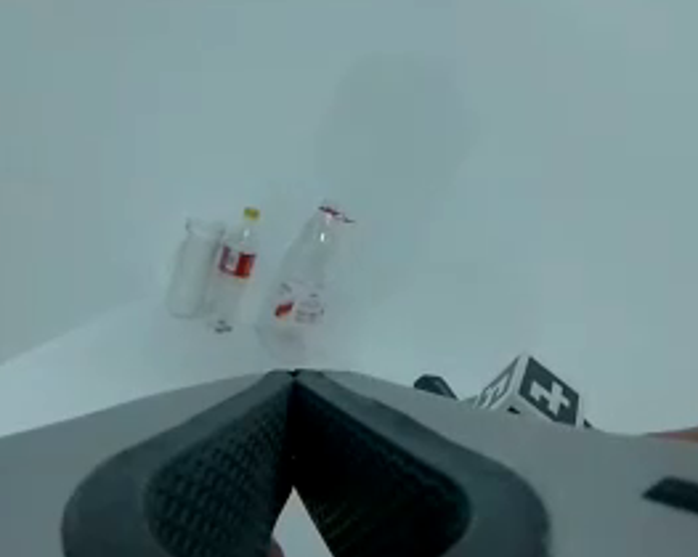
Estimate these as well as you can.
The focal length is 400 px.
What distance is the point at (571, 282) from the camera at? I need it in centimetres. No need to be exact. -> 77 centimetres
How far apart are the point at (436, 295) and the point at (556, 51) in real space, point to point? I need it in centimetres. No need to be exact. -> 54 centimetres
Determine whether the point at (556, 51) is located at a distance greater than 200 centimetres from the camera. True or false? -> false
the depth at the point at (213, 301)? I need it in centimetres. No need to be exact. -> 78 centimetres
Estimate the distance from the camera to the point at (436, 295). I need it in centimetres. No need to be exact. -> 78 centimetres
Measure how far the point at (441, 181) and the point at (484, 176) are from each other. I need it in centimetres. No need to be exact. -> 8 centimetres
